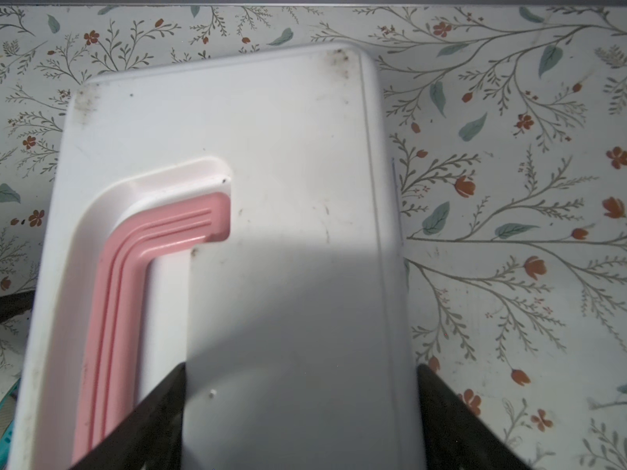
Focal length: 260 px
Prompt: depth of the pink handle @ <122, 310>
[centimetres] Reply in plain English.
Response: From the lens, the pink handle @ <122, 310> is about 9.6 centimeters away.

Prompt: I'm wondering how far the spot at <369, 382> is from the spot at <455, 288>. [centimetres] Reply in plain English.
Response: The spot at <455, 288> and the spot at <369, 382> sit about 15.5 centimeters from each other.

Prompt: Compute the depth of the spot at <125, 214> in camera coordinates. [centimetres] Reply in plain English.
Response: In camera coordinates, the spot at <125, 214> has a depth of 10.5 centimeters.

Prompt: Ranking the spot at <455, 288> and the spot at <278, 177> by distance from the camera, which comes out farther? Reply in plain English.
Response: Between the spot at <455, 288> and the spot at <278, 177>, the one lying at greater depth is the spot at <455, 288>.

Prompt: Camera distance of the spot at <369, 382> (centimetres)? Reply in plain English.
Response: The spot at <369, 382> has a depth from the camera of 7.8 centimeters.

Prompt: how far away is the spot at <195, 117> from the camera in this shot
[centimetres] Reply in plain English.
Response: The range from the camera to the spot at <195, 117> is 10.4 centimeters.

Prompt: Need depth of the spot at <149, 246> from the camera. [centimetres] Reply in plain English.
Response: The spot at <149, 246> is at a depth of 10.1 centimeters.

